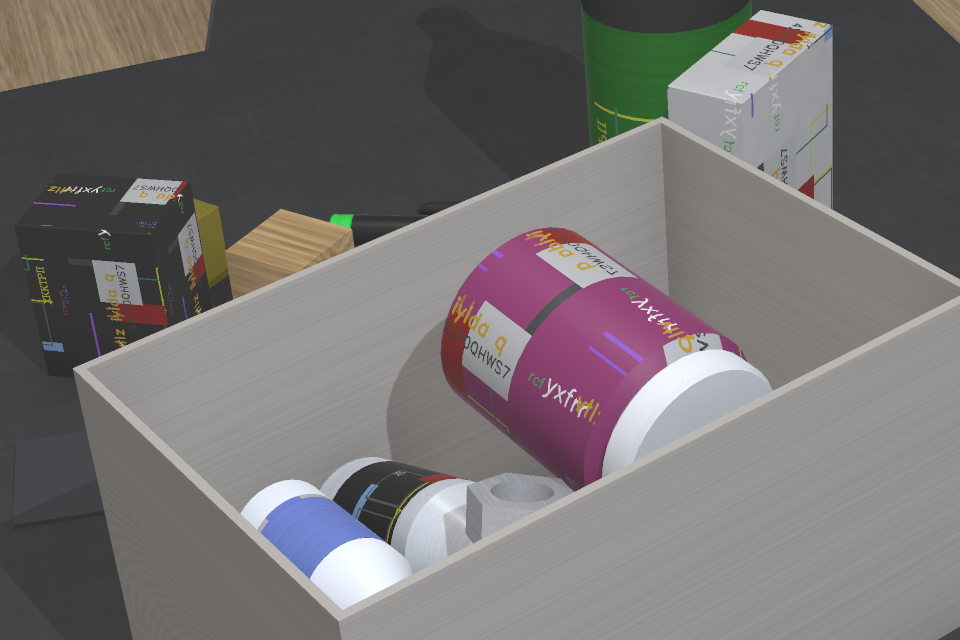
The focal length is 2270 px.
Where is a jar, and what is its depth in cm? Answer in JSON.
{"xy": [585, 357], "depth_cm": 87.0}
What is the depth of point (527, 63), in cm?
146.5
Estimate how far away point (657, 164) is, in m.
1.039
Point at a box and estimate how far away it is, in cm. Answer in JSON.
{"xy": [110, 264], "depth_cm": 115.2}
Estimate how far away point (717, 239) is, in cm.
102.7
